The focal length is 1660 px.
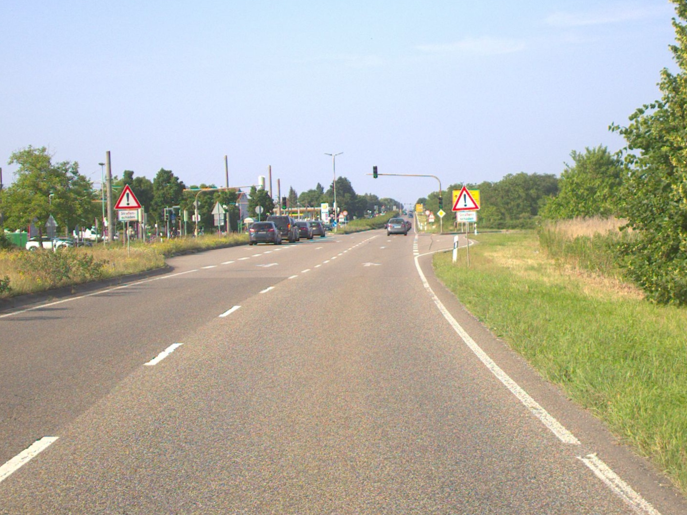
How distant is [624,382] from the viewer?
1348 centimetres

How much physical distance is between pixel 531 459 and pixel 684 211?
63.2ft

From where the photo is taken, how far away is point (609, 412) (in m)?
12.8

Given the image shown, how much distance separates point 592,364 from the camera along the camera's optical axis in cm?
1541

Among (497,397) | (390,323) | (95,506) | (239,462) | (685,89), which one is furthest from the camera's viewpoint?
(685,89)

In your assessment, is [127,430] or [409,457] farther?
[127,430]

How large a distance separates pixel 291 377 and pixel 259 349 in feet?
11.3

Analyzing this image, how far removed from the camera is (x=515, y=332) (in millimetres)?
21182

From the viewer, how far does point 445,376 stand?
1600 centimetres

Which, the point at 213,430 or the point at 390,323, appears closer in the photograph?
the point at 213,430

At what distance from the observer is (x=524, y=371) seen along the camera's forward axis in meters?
16.6

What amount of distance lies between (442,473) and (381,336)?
11059mm

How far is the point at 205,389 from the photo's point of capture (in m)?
14.7

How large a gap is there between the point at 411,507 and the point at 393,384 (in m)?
6.32

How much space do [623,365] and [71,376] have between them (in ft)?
16.9

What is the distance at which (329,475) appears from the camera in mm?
9818

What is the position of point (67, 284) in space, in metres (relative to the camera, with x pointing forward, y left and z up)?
(34.18, 5.67, -0.55)

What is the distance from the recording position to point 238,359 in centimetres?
1773

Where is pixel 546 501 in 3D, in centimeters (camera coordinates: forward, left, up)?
(909, -111, -132)

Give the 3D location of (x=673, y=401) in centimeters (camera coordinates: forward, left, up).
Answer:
(1202, -238, -103)

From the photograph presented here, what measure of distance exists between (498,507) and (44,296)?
23325mm

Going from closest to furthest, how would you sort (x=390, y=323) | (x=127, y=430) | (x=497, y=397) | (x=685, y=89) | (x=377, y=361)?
(x=127, y=430), (x=497, y=397), (x=377, y=361), (x=390, y=323), (x=685, y=89)

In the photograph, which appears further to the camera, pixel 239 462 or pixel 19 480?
pixel 239 462
